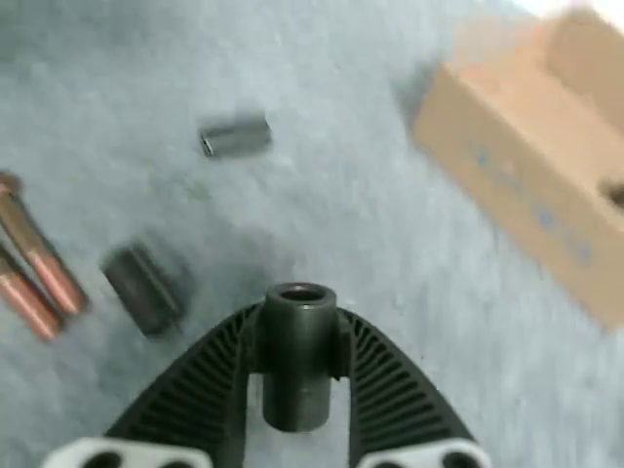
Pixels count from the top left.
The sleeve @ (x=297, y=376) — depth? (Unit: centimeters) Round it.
11 centimeters.
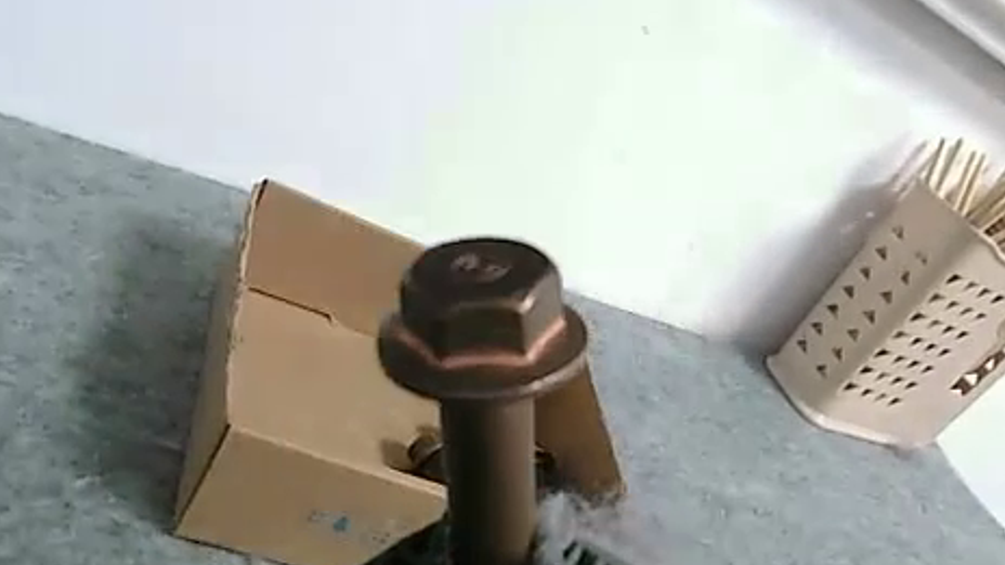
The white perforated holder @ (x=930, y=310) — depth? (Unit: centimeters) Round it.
59 centimeters.
